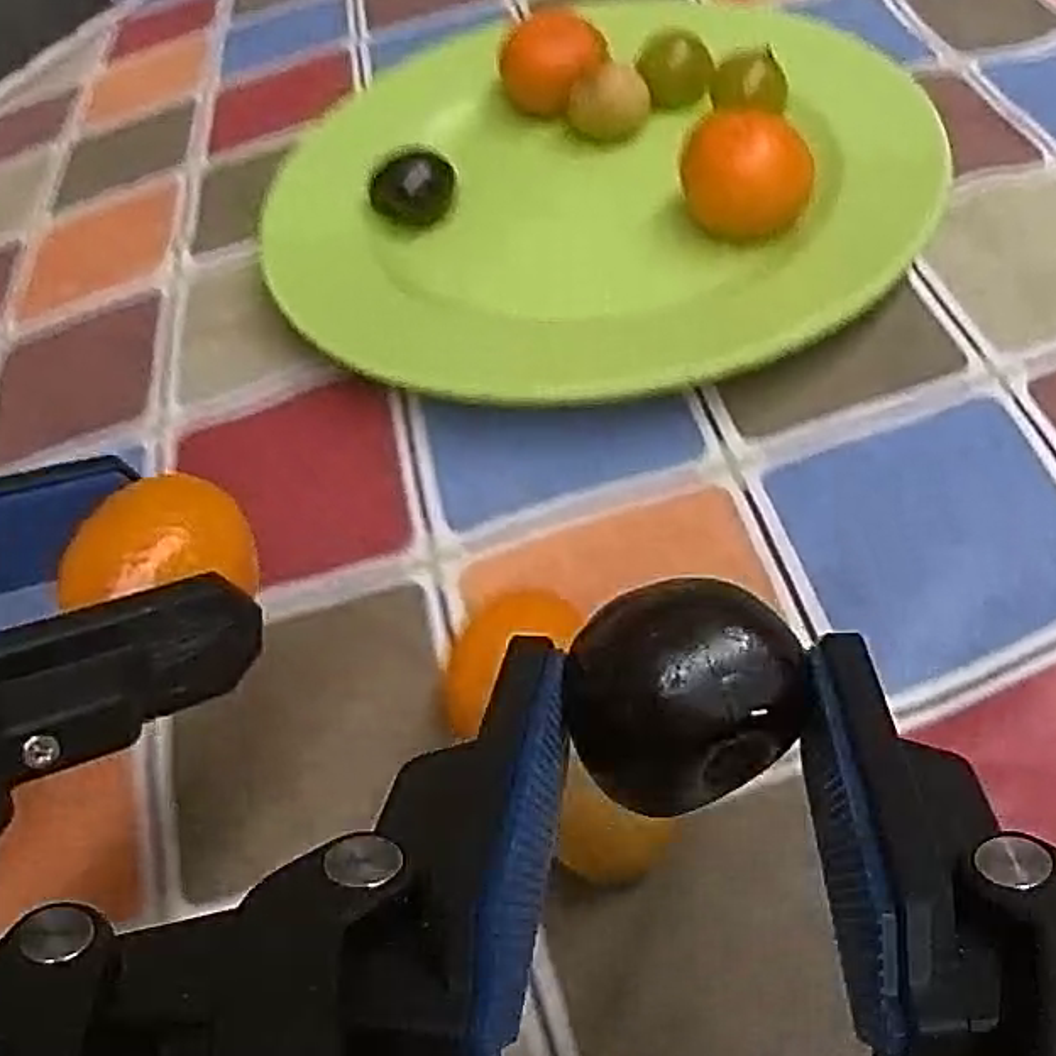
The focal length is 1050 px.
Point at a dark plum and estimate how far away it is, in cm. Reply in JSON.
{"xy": [687, 696], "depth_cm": 11.1}
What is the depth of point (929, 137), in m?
0.318
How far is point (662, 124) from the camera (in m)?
0.362
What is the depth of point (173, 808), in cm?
19.8
